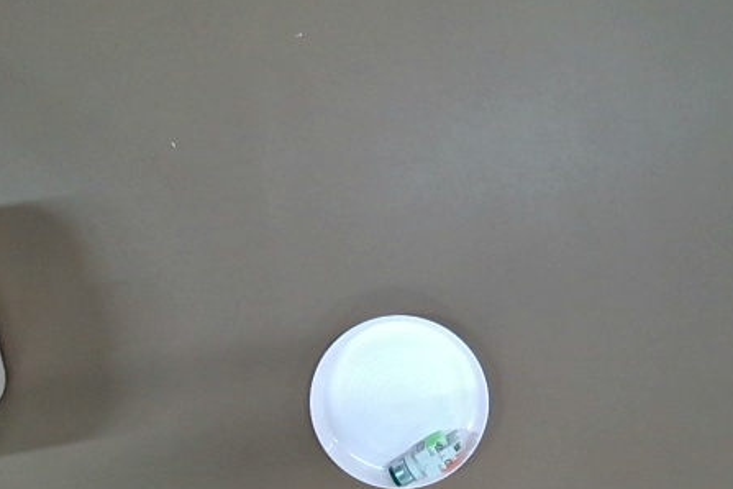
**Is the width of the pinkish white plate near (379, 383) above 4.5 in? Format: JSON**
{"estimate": true}

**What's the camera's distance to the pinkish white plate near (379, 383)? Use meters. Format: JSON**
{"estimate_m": 0.664}

